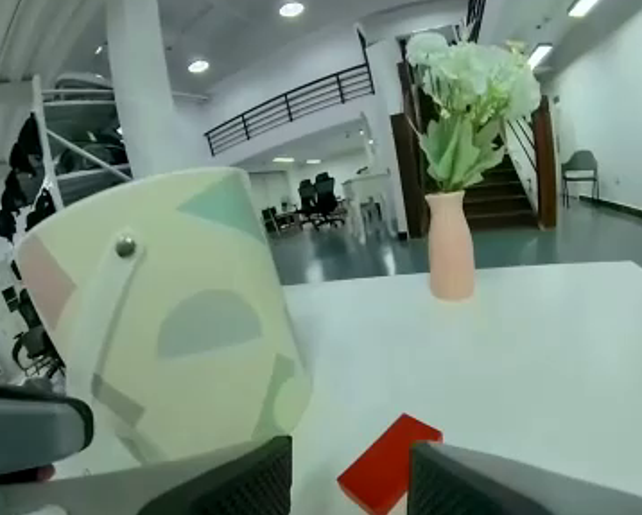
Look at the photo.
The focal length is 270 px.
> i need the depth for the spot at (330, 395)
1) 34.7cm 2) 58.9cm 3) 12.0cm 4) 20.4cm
4) 20.4cm
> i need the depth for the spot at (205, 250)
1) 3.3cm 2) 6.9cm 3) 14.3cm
3) 14.3cm
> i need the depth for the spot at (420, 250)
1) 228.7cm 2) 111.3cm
1) 228.7cm
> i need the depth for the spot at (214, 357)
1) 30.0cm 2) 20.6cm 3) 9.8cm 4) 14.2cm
4) 14.2cm
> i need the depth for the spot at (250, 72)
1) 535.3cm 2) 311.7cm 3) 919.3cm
1) 535.3cm
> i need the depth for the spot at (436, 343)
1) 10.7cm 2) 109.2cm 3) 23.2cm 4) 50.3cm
3) 23.2cm
